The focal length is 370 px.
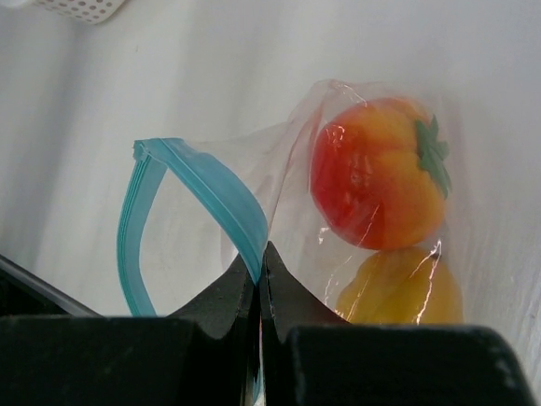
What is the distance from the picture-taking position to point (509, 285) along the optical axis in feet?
0.681

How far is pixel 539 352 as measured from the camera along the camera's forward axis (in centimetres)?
19.9

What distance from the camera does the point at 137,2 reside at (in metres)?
0.382

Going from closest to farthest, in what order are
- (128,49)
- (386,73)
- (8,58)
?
1. (386,73)
2. (128,49)
3. (8,58)

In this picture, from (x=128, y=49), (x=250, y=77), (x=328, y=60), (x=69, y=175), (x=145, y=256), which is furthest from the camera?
(x=69, y=175)

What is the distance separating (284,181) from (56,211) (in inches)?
11.73

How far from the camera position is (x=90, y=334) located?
3.3 centimetres

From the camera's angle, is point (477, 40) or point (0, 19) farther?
point (0, 19)

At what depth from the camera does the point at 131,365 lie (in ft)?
0.103

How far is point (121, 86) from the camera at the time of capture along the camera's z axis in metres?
0.382

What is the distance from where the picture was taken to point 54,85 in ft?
1.447

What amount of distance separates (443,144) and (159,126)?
0.821 ft

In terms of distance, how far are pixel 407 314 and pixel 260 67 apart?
21.6 centimetres

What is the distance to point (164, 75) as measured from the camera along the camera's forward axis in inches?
13.88

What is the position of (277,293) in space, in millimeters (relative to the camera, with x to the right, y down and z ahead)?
(2, 23, 93)

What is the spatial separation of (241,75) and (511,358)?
30.6cm

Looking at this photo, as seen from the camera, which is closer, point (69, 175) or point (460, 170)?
point (460, 170)

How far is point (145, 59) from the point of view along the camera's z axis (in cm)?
36.8

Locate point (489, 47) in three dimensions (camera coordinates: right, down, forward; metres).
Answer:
(0.135, -0.096, 0.223)

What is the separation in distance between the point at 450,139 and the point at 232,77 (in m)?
0.182

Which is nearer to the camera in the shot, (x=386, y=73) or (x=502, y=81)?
(x=502, y=81)

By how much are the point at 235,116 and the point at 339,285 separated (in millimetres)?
163

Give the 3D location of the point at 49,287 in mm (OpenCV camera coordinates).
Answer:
(-251, 97, 411)
